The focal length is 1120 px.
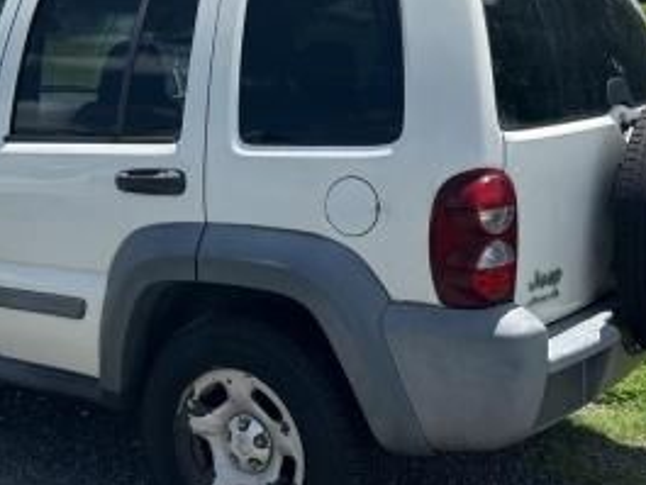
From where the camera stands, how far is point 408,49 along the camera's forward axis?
310cm

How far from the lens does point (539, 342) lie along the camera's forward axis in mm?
3062

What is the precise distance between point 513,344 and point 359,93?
825 mm

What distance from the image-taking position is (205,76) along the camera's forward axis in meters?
3.44

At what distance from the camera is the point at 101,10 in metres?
3.81

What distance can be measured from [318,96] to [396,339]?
746 mm

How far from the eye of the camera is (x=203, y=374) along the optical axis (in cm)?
351

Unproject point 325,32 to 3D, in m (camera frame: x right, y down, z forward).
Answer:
(0.01, -0.62, 3.29)

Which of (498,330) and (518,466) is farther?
(518,466)

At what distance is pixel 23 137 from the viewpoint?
12.8 ft

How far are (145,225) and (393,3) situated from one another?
1.05m

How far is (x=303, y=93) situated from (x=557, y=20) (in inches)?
33.1

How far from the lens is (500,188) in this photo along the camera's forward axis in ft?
9.92

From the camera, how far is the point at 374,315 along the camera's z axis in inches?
123

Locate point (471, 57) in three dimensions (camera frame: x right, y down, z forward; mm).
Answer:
(405, -506, 3030)

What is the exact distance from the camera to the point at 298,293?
3215 mm

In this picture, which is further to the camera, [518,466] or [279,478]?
[518,466]

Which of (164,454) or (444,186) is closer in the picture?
(444,186)

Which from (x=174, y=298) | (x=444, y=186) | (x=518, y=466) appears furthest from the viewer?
(x=518, y=466)

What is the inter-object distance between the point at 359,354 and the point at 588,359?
2.31 feet

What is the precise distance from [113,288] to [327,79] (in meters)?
1.00

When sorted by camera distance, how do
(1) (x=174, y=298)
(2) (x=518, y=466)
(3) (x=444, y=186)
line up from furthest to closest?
(2) (x=518, y=466)
(1) (x=174, y=298)
(3) (x=444, y=186)

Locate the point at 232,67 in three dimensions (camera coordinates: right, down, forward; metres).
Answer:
(-0.28, -0.54, 3.40)
